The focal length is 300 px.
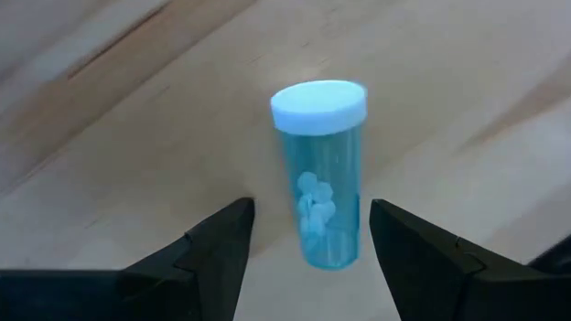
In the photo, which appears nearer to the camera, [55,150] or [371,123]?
[55,150]

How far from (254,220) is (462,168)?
107 millimetres

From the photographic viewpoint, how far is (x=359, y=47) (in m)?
0.105

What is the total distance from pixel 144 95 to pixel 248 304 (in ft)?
0.370

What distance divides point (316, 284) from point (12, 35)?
0.509 ft

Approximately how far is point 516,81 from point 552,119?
39 mm

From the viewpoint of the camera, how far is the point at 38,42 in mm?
81

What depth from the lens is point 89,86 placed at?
8.9 centimetres

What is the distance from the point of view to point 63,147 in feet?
0.309

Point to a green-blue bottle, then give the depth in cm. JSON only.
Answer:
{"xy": [320, 186], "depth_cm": 11.2}

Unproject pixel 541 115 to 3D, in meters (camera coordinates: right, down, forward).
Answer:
(0.128, -0.022, 0.145)

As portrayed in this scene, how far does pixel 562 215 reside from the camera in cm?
19.1

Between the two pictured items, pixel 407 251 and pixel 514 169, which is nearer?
pixel 407 251

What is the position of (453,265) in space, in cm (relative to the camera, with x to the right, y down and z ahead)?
(3.5, 2.2, 6.1)

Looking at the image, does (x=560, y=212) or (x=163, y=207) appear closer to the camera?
(x=163, y=207)

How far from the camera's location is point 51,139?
3.64 inches

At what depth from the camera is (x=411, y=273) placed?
77mm

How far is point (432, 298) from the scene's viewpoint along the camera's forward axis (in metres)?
0.069
